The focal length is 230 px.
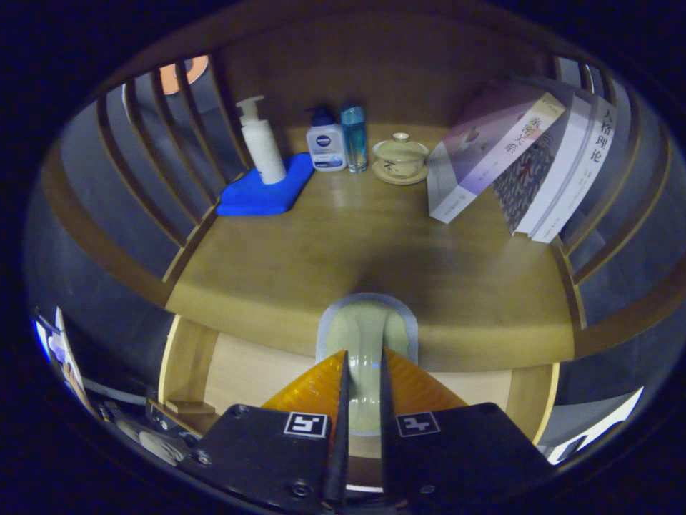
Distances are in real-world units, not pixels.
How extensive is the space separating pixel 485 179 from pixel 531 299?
0.160 meters

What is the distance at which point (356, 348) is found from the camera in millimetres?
126

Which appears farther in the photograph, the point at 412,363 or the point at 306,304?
the point at 306,304

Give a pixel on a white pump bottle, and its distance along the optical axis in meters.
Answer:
(263,143), 0.294 meters

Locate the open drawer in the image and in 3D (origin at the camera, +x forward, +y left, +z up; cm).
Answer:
(239, 372), at (29.5, 17.1, -20.6)

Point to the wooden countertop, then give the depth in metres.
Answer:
(361, 243), 0.270 metres

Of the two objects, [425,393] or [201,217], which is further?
[201,217]

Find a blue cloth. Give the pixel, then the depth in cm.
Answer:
(257, 194), 32.4 cm

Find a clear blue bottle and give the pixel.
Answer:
[354,137]

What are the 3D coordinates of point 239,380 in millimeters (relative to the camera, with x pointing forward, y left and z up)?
(287, 172, -219)

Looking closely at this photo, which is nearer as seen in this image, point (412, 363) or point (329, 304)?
point (412, 363)

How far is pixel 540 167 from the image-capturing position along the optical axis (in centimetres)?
15.8

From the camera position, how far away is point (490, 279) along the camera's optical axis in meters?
0.213

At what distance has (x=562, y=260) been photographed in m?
0.192

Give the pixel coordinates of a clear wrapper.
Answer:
(366,325)

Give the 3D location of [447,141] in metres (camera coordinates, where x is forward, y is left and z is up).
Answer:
(0.270, -0.148, 0.198)

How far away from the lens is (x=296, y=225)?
30.4 centimetres

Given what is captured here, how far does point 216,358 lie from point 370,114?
1.688ft

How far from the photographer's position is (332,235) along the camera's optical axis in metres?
0.284

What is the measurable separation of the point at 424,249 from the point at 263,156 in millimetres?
287

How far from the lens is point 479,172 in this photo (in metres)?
0.189

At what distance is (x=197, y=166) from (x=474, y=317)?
1.437ft

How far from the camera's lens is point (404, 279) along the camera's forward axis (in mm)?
233
